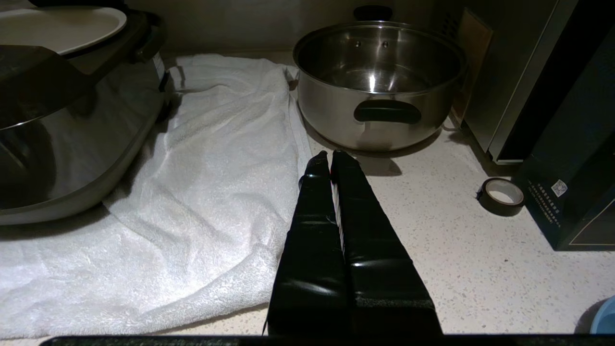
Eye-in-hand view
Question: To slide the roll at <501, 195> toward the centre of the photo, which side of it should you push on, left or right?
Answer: Right

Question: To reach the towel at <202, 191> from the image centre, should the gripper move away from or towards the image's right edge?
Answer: Away from

